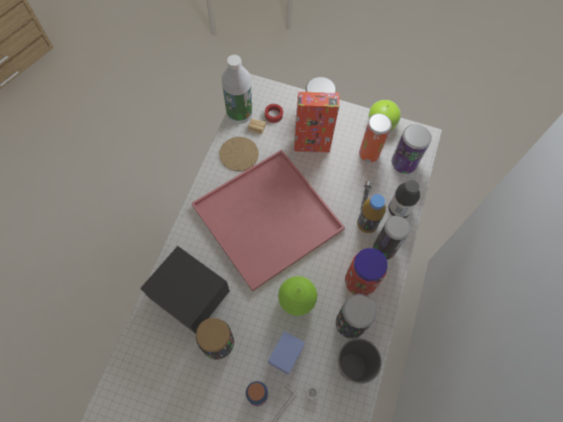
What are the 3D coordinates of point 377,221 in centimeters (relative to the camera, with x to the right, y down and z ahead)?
(20.9, 2.3, 106.2)

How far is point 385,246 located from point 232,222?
348 millimetres

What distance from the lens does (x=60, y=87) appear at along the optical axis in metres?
2.331

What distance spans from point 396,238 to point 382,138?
25.1 cm

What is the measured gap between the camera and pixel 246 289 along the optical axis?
1.063m

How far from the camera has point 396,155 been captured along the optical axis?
114.9cm

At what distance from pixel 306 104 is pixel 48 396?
1.453m

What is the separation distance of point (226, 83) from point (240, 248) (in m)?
0.374

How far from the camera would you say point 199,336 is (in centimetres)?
92.4

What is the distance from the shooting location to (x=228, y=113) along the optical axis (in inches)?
47.94

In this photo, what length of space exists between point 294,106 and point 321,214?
31.2cm

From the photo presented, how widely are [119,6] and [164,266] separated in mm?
2032

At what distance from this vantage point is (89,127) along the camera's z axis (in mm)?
2243

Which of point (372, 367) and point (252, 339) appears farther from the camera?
point (252, 339)

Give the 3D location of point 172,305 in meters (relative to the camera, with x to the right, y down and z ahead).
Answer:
(-0.214, 0.187, 0.967)

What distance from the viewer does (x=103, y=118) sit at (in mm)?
2264

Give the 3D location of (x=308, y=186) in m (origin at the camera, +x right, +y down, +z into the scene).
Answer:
(0.065, -0.057, 1.159)

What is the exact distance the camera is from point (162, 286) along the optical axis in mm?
982

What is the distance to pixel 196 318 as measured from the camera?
3.142 ft
